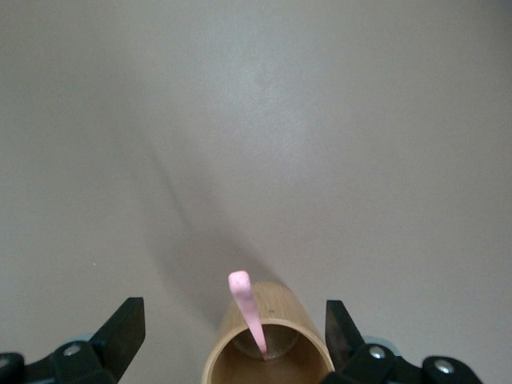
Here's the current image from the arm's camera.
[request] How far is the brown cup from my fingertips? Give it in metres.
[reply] My estimate: 0.139 metres.
